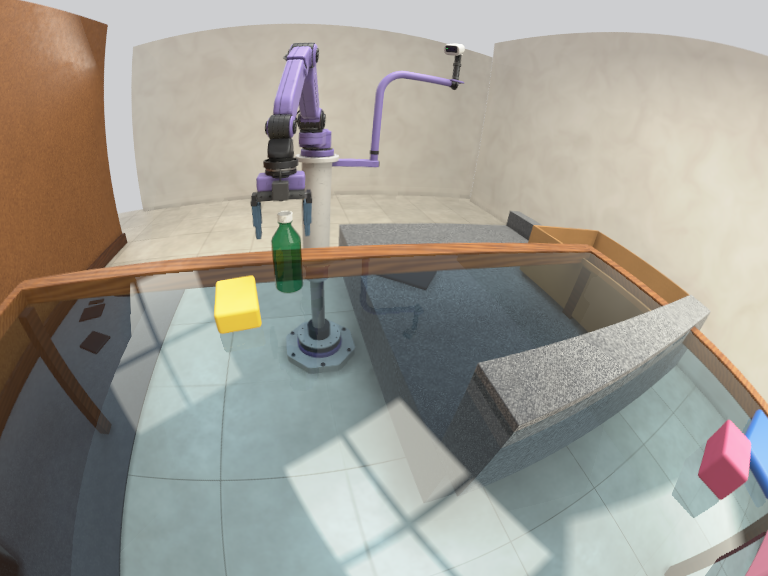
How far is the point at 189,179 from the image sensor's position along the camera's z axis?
10.695ft

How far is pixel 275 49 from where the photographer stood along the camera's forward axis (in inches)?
106.14

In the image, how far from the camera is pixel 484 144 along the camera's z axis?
153.92 inches

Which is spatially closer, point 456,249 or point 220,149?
point 456,249

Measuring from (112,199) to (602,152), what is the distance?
4889 millimetres

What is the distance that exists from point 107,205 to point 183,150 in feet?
4.69

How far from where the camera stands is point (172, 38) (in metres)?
2.12

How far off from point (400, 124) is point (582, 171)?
96.91 inches

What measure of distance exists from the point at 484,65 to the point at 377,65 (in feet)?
5.46

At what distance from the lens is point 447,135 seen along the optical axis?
396.4 cm

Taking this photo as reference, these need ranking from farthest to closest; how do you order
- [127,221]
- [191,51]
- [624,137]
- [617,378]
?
1. [127,221]
2. [191,51]
3. [624,137]
4. [617,378]

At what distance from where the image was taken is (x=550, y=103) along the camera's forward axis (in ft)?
8.43

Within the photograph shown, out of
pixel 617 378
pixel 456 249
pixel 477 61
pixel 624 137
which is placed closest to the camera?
pixel 617 378

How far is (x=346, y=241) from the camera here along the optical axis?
1678mm

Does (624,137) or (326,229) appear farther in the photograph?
(624,137)

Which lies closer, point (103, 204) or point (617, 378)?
point (617, 378)

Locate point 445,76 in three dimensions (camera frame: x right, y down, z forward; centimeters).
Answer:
(87.1, -299.4, 343.6)

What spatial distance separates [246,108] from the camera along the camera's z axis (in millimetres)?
3024

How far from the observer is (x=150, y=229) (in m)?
2.71

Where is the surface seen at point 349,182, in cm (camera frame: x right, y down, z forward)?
(-48.4, -148.0, 399.8)

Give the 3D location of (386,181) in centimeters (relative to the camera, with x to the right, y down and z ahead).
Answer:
(3.6, -154.0, 413.8)

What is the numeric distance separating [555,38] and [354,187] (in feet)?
11.01

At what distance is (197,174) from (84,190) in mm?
1819
